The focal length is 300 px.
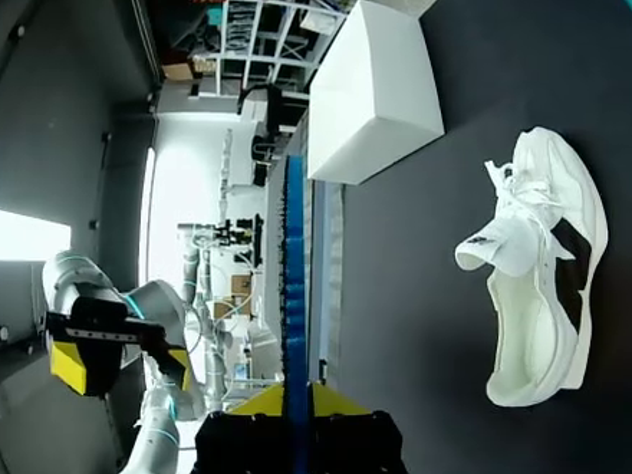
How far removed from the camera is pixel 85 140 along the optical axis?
3182 millimetres

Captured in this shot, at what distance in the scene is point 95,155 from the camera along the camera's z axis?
3.566 m

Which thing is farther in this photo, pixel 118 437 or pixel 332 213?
pixel 118 437

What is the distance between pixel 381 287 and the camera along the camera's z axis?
2.231 ft

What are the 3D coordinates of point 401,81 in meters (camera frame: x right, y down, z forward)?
(0.148, -0.272, 0.459)

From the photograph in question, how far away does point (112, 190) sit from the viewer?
401.1 centimetres

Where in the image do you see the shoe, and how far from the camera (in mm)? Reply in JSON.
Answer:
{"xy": [537, 280], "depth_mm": 197}

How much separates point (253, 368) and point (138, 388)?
2.077 meters

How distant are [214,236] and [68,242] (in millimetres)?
1471

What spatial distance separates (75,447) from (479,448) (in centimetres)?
449.9

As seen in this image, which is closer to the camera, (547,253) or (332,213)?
(547,253)

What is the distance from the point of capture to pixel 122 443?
11.757ft

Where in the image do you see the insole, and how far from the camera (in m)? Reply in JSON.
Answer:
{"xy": [296, 336], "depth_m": 0.075}

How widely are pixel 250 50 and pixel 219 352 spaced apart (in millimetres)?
3552

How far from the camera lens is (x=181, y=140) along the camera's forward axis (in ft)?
14.140

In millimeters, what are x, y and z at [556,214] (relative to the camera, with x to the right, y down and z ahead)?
(225, -29, 216)

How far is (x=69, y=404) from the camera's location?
242.1 centimetres

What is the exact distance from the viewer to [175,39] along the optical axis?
8.653 ft

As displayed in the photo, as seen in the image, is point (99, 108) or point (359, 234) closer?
point (359, 234)
